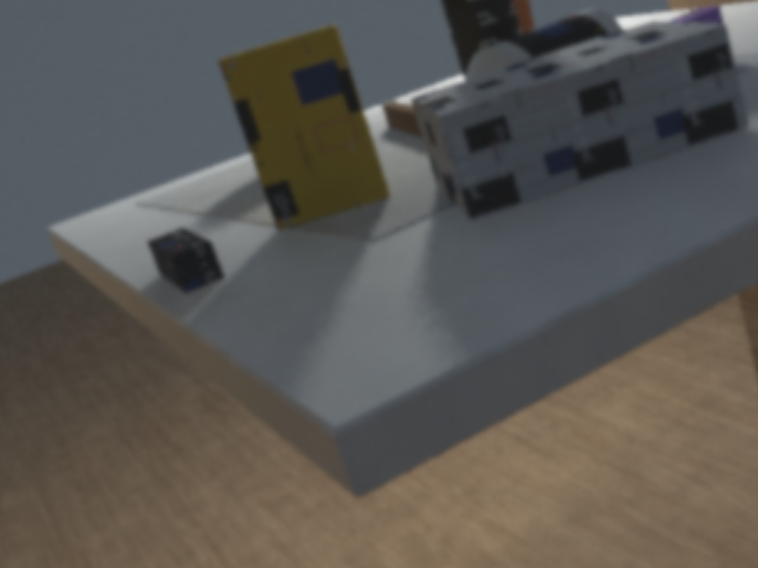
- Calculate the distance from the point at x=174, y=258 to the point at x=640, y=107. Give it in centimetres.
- 27.7 cm
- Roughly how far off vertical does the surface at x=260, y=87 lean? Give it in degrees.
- 0°
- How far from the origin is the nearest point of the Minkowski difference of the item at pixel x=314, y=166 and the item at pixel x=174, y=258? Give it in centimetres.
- 5.3 cm
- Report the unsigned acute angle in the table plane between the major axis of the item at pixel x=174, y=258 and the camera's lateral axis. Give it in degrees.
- 67°
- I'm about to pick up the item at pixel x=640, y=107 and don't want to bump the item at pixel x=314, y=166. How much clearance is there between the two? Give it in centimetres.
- 3.3 cm
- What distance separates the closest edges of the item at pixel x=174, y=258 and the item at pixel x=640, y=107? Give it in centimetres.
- 14.0 cm
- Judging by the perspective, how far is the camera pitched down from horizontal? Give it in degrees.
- 16°
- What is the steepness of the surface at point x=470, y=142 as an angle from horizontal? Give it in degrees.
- 90°
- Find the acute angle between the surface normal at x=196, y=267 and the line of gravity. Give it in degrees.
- 90°
